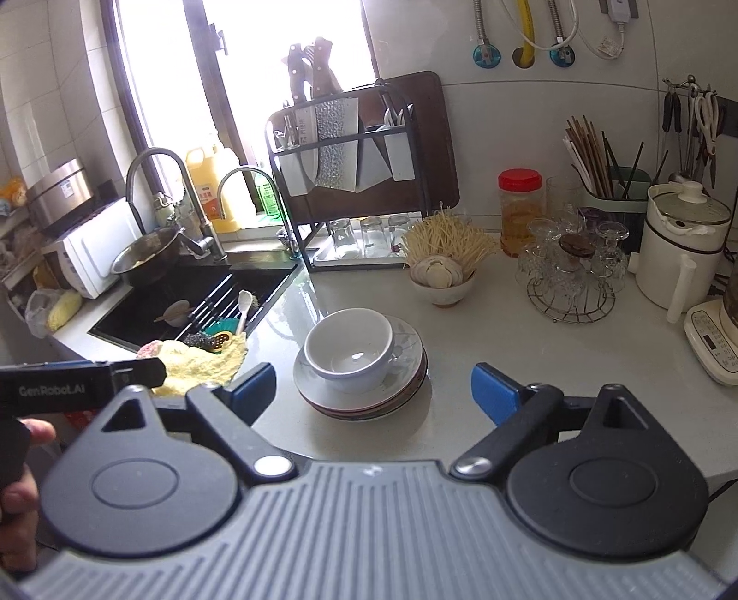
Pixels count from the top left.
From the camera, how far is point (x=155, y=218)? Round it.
119 cm
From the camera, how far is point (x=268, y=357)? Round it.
58 cm
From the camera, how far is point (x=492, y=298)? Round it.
58 cm
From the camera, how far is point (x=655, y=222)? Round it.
42 cm
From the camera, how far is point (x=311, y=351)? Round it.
45 cm
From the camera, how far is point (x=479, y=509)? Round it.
4 cm
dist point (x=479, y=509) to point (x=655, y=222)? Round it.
60 cm
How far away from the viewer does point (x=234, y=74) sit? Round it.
83 cm
